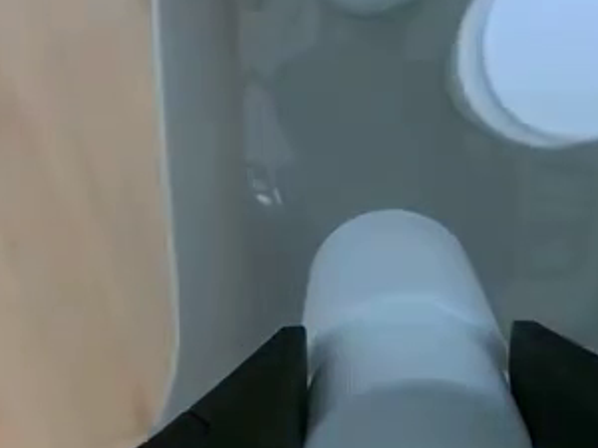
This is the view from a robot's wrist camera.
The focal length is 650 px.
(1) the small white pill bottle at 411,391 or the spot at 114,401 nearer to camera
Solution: small white pill bottle at 411,391
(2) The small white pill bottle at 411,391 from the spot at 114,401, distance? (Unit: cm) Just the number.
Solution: 15.7
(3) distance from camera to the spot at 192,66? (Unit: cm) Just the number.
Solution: 19.7
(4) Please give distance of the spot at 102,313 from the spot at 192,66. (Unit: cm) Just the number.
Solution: 8.5
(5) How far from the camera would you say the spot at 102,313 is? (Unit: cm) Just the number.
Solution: 21.5
